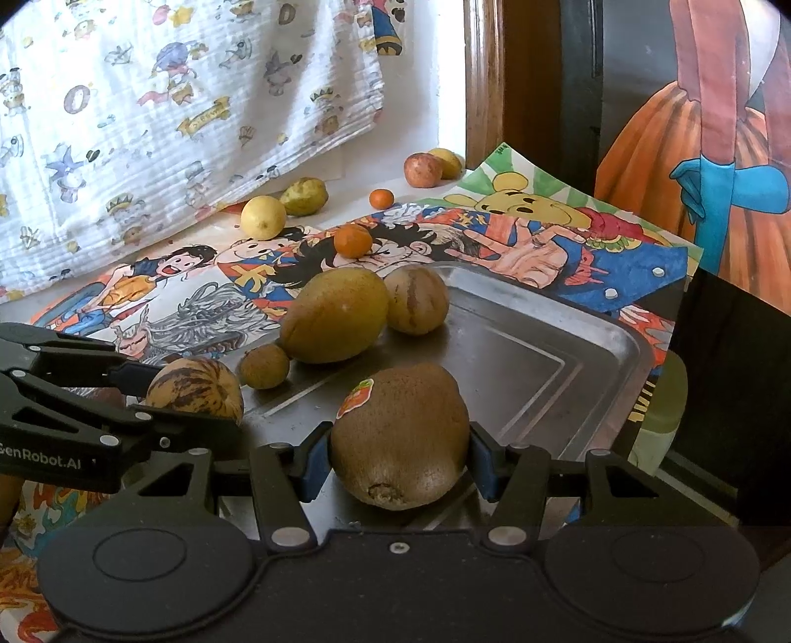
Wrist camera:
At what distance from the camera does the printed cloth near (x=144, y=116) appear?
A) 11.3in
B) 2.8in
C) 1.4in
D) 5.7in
A) 11.3in
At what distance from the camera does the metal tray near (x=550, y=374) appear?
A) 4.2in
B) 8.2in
B) 8.2in
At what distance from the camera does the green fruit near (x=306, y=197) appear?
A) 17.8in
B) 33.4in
A) 17.8in
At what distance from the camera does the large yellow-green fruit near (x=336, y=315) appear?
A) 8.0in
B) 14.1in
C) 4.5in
A) 8.0in
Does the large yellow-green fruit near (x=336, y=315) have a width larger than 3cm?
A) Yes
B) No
A) Yes
